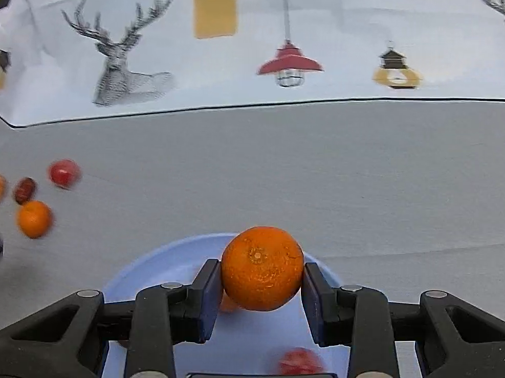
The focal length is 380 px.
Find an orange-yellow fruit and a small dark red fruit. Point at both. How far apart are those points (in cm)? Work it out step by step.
Orange-yellow fruit: at (261, 263), depth ≈ 13.8 cm
Small dark red fruit: at (25, 187), depth ≈ 37.1 cm
Offset in the image plane ≈ 26.7 cm
Depth offset = 37.1 - 13.8 = 23.3 cm
Straight-line distance = sqrt(offset in the image plane^2 + depth offset^2) = sqrt(26.7^2 + 23.3^2) = 35.4 cm
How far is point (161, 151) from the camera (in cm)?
41.0
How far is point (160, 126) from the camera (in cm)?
44.2
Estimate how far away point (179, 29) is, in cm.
50.7
